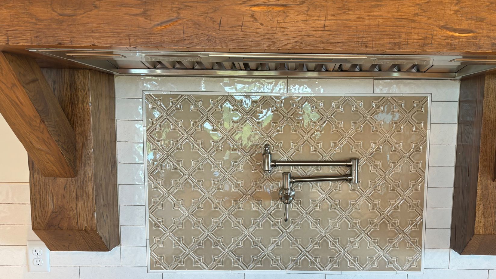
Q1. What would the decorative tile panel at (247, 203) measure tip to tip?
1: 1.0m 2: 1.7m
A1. 1

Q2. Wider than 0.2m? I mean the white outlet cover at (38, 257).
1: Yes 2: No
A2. 2

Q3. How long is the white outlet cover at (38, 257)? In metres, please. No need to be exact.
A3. 0.1m

